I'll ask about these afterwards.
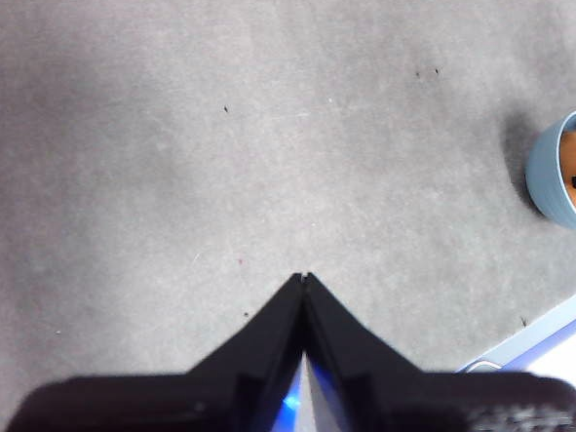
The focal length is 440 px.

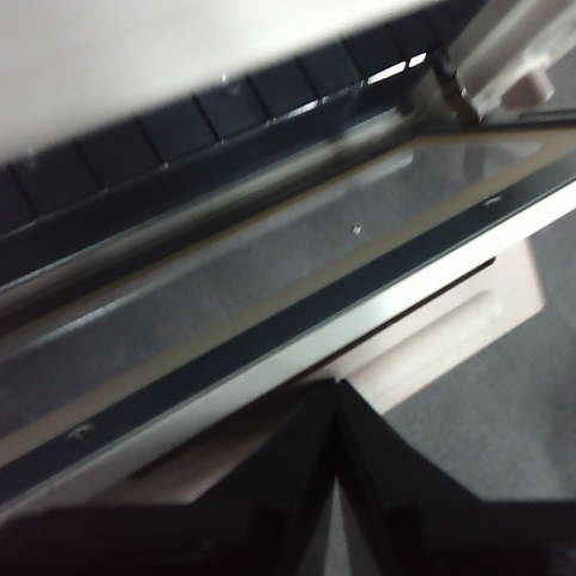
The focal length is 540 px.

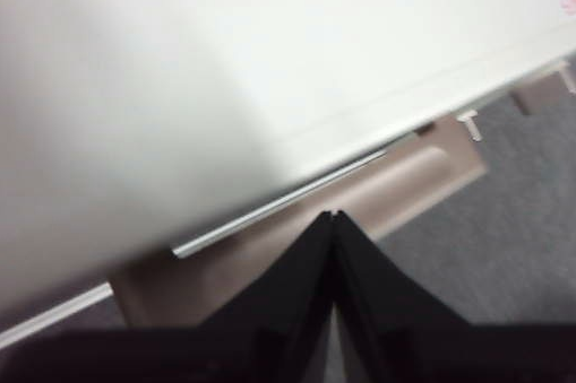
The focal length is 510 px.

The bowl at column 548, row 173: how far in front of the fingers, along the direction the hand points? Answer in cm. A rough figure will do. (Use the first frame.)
Approx. 28 cm.
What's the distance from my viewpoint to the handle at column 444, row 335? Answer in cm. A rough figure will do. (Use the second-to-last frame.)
Depth: 16 cm.
